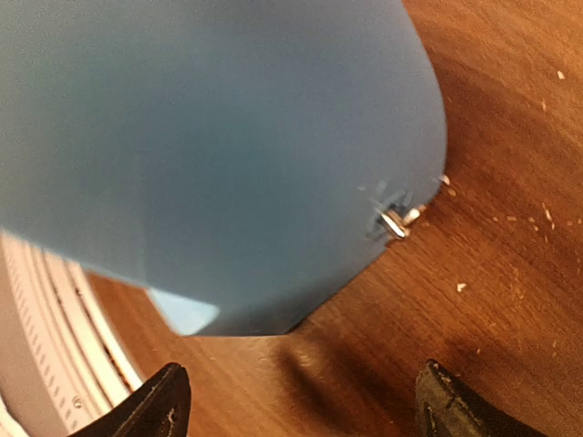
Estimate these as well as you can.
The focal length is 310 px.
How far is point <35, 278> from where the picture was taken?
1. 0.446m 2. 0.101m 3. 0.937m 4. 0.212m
4.

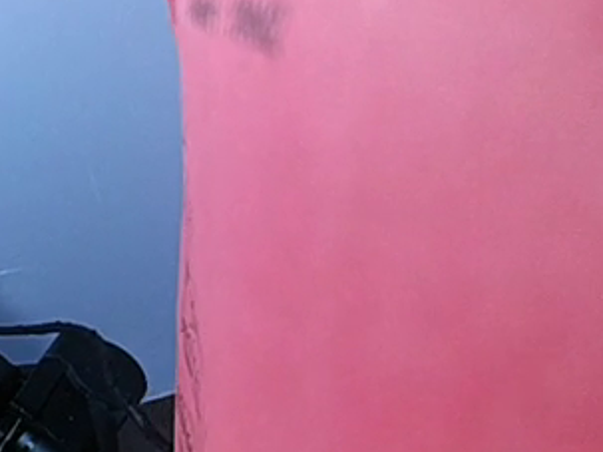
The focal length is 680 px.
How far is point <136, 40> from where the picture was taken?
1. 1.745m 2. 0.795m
2.

